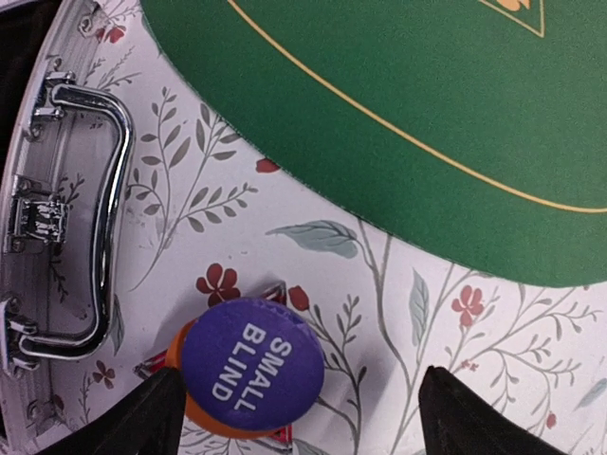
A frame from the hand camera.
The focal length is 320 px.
Prompt: If a vertical line is drawn on the image halfway between the case handle near (103, 218) and the purple small blind disc near (251, 365), is the purple small blind disc near (251, 365) to its right or left?
Response: right

Prompt: To slide the orange disc near (175, 362) to the nearest side edge of the photo, which way should it move, left or right?
Response: left

Prompt: If the arm on the image's right takes whichever of the two is further right, which does it take, the purple small blind disc near (251, 365) or the case handle near (103, 218)?
Response: the purple small blind disc

